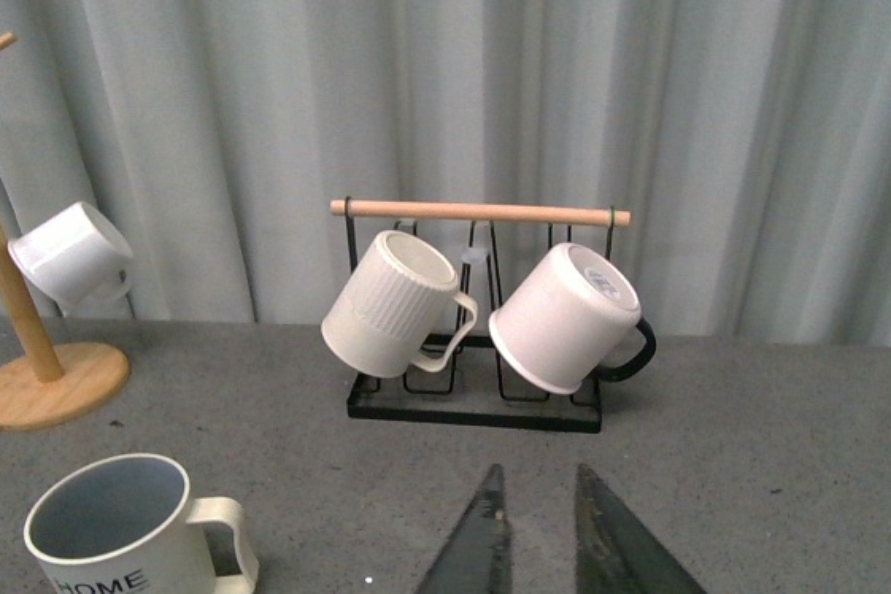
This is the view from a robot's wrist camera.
Prompt: what's the in-plane offset to the cup @ (110, 577) from the tool tip's line
Response: 7.7 inches to the left, 7.8 inches down

Prompt: what depth is the cup @ (110, 577) at
Response: 12.7 inches

